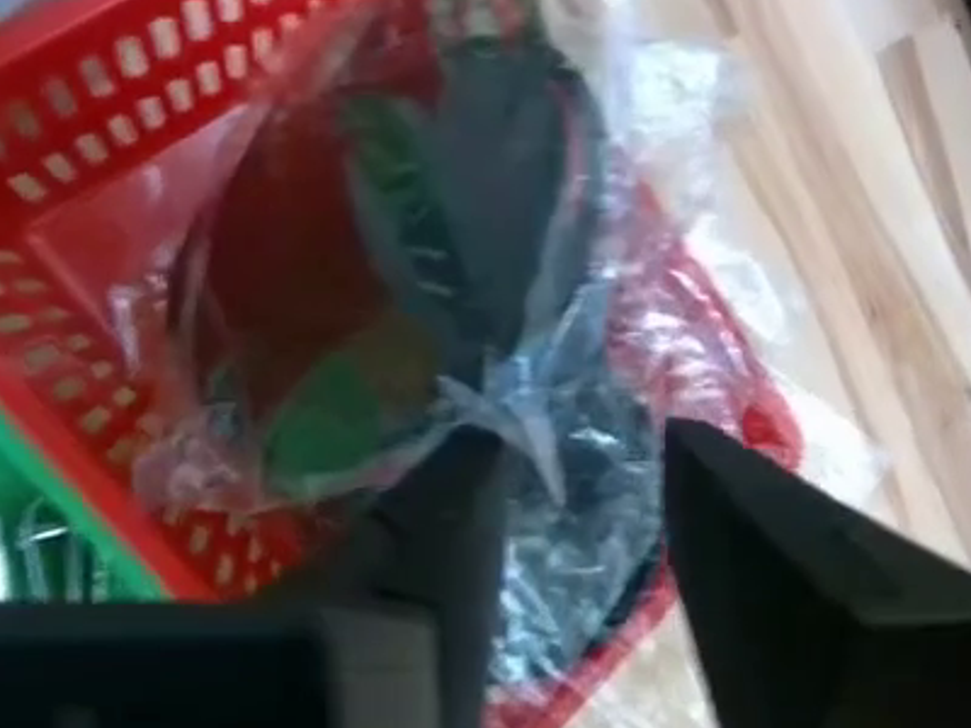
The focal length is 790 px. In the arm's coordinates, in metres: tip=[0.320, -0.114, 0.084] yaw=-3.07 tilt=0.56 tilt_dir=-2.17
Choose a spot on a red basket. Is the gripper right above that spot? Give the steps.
Red basket: pixel (52, 134)
Spot straight below the gripper: (412, 402)
Error right in the picture ~ -0.078 m
Error up in the picture ~ 0.052 m
Picture right, in the arm's axes = (cos(yaw), sin(yaw)) = (cos(-3.07), sin(-3.07)) = (-0.997, -0.072)
Picture up, in the arm's axes = (-sin(yaw), cos(yaw)) = (0.072, -0.997)
Move = error right * picture right + error up * picture up = -0.078 * (-0.997, -0.072) + 0.052 * (0.072, -0.997) = (0.082, -0.046) m
New position = tip + move = (0.320, -0.114) + (0.082, -0.046) = (0.402, -0.160) m
Distance to move = sqrt(0.082**2 + (-0.046)**2) = 0.094 m
Lined up (within 0.02 m)? 0.094 >= 0.02, so no
